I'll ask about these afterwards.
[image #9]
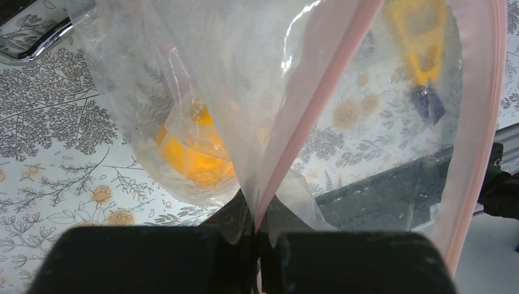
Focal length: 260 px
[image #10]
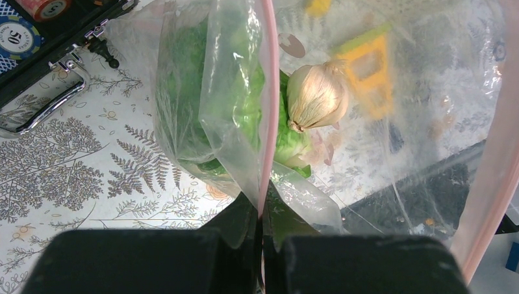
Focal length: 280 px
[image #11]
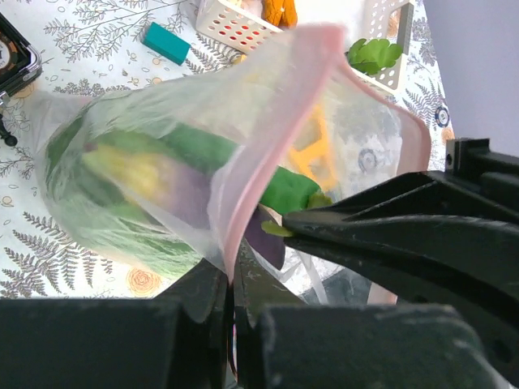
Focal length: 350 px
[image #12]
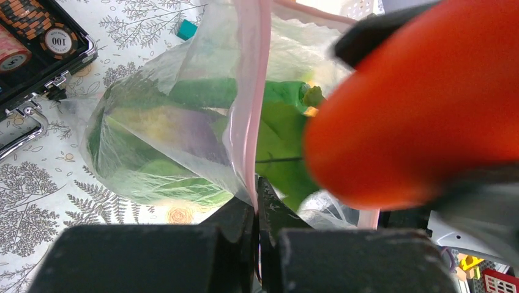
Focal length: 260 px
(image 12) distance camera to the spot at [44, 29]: 28 centimeters
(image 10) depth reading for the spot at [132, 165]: 34 centimeters
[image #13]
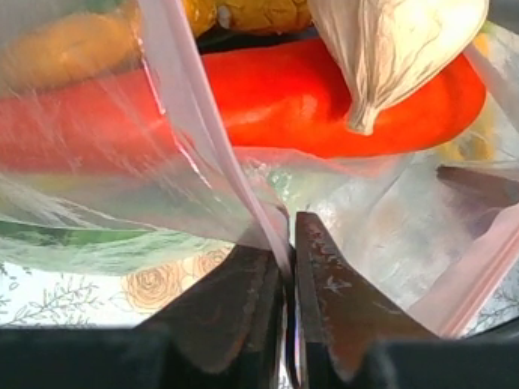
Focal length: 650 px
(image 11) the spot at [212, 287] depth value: 9 centimeters
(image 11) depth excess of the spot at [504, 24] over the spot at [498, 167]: 46 centimeters
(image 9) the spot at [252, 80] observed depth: 33 centimeters
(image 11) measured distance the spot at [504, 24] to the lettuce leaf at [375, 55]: 28 centimeters
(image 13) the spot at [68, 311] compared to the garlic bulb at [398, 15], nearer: The garlic bulb at [398, 15]
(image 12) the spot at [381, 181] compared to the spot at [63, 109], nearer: The spot at [381, 181]
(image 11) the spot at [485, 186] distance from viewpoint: 14 centimeters
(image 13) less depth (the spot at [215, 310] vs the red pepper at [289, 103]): The spot at [215, 310]
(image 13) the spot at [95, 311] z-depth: 40 centimeters
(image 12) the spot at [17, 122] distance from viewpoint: 30 centimeters
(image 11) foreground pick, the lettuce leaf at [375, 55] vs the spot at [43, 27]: The spot at [43, 27]
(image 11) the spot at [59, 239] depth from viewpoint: 34 centimeters
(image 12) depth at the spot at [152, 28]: 38 centimeters
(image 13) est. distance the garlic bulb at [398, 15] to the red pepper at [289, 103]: 4 centimeters
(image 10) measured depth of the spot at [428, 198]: 52 centimeters
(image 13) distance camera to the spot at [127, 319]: 40 centimeters
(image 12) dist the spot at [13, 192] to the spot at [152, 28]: 27 centimeters
